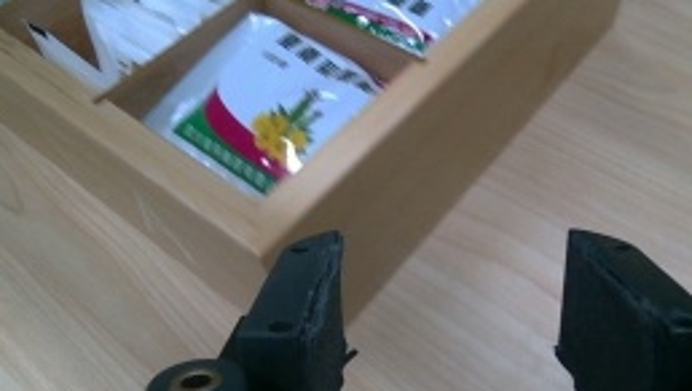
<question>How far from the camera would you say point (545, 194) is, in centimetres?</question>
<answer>23.4cm.</answer>
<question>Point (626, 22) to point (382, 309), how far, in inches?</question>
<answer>7.9in.</answer>
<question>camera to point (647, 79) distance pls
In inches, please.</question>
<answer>10.5in.</answer>
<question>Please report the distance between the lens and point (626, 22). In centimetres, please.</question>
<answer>29.1cm.</answer>
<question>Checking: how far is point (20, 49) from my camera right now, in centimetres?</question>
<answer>20.5cm.</answer>
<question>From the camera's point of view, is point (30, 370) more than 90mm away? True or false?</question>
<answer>True.</answer>
